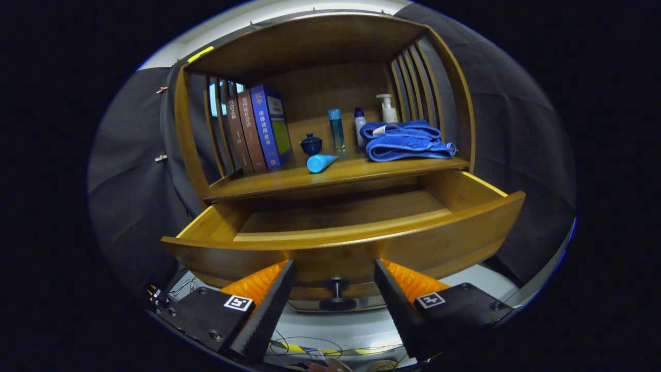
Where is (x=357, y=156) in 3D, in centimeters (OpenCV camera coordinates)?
(5.6, -10.0, 39.4)

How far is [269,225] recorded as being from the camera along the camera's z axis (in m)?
0.369

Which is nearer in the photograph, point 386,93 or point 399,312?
point 399,312

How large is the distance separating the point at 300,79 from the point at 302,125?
0.209m

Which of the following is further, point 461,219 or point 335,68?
point 335,68

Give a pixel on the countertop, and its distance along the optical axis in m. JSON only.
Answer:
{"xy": [362, 173], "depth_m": 0.266}

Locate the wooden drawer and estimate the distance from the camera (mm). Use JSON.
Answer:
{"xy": [444, 227], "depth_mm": 117}

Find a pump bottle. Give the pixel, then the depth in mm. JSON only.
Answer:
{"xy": [387, 109], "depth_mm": 447}

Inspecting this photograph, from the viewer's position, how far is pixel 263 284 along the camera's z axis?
0.093 meters

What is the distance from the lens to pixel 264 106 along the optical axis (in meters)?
0.368

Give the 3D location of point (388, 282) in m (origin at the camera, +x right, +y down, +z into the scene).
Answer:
(0.036, 0.069, 0.094)

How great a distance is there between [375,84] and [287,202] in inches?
21.88

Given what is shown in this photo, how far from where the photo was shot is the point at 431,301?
0.056 meters

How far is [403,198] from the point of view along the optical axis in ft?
1.280

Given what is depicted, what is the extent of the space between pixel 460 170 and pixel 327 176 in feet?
0.829

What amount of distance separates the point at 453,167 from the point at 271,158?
0.438m

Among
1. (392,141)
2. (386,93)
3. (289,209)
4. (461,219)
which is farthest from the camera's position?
(386,93)

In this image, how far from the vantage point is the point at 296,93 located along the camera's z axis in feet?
1.638

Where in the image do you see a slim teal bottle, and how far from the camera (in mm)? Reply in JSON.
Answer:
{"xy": [336, 129], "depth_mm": 476}

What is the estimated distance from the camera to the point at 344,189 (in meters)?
0.458

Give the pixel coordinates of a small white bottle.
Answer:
(359,124)

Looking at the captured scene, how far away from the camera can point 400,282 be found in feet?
0.306

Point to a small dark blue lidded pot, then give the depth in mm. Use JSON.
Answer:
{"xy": [311, 144], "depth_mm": 474}
